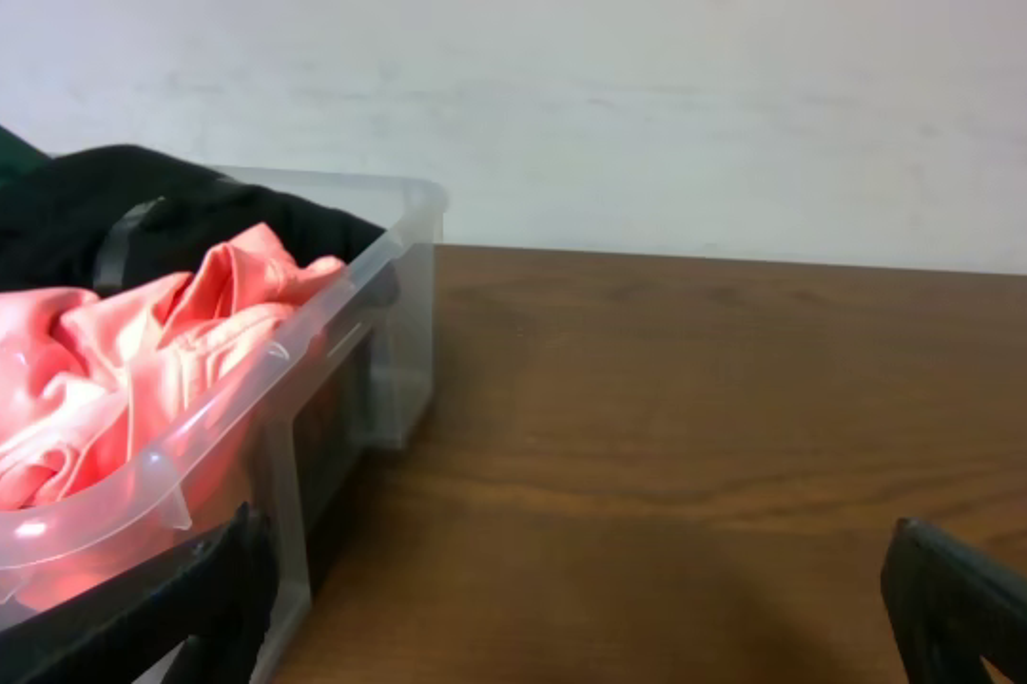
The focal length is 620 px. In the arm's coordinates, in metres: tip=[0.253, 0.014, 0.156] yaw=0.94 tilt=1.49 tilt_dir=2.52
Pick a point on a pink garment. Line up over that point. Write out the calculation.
Pink garment: at (107, 361)
Where the gripper would land: below the picture
Offset right in the picture ≈ -0.182 m
Offset up in the picture ≈ 0.132 m
Picture right, in the arm's axes = (cos(yaw), sin(yaw)) = (cos(0.94), sin(0.94)) = (0.590, 0.808)
Picture up, in the arm's axes = (-sin(yaw), cos(yaw)) = (-0.808, 0.590)
Move = offset right × picture right + offset up × picture up = -0.182 × (0.590, 0.808) + 0.132 × (-0.808, 0.590) = (-0.214, -0.069) m
Target = tip + move = (0.253, 0.014) + (-0.214, -0.069) = (0.039, -0.055) m
Distance to move = √((-0.214)² + (-0.069)²) = 0.225 m
Lined up before moving (within 0.02 m)? 0.225 ≥ 0.02, so no
